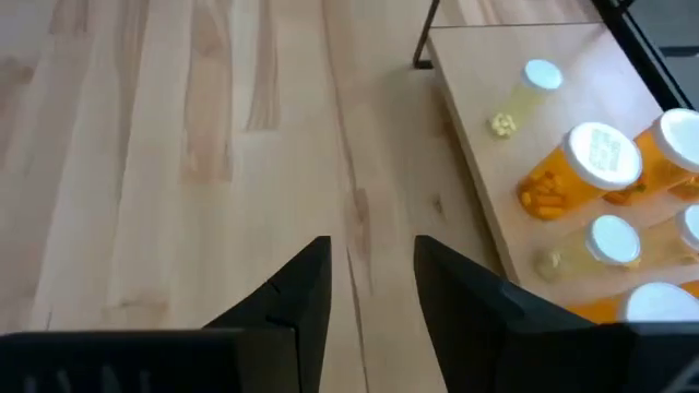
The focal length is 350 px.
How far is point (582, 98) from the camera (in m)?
0.32
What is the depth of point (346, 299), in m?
0.26
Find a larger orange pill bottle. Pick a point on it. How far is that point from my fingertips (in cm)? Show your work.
Where the fingertips would meet: at (384, 255), depth ≈ 10.9 cm
Larger orange pill bottle: at (591, 167), depth ≈ 19.8 cm
Forward = object depth − fingertip depth = 19.8 − 10.9 = 8.9 cm
Right of the fingertips ≈ 12.7 cm
Down from the fingertips ≈ -3.5 cm
Total distance = √(forward² + right² + down²) = √(8.9² + 12.7² + (-3.5)²) = 15.9 cm
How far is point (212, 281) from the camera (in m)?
0.26
